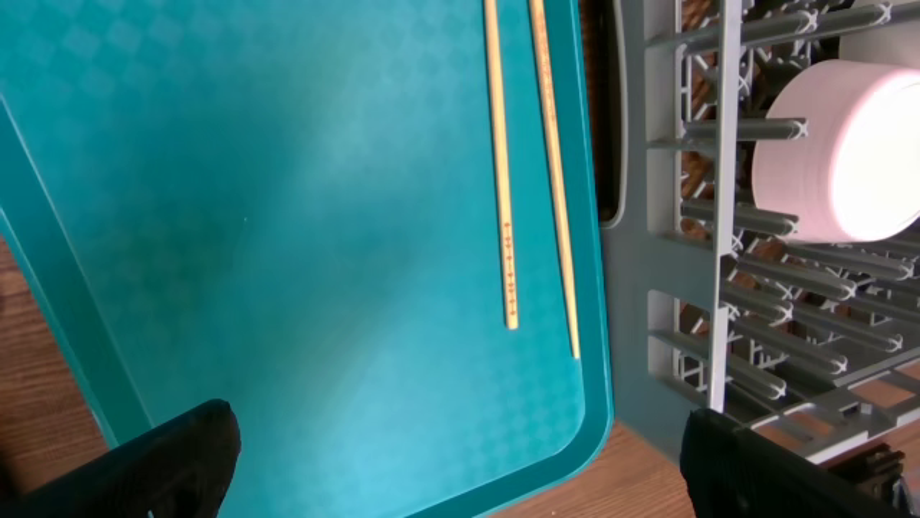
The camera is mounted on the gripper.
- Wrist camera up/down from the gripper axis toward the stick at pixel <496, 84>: Up
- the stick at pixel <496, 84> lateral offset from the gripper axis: Right: 2.1 cm
